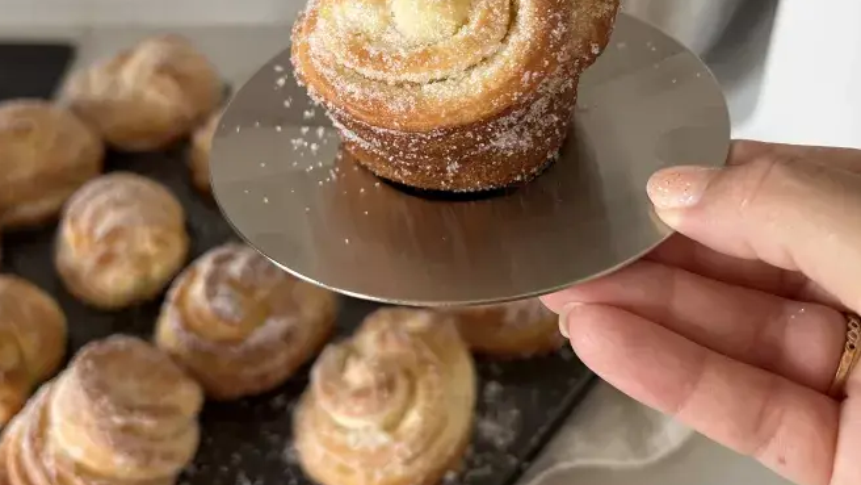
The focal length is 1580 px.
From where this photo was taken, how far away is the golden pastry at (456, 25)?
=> Approximately 36.3 cm.
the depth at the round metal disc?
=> Approximately 37.0 cm.
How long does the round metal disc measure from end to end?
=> Approximately 12.0 cm.
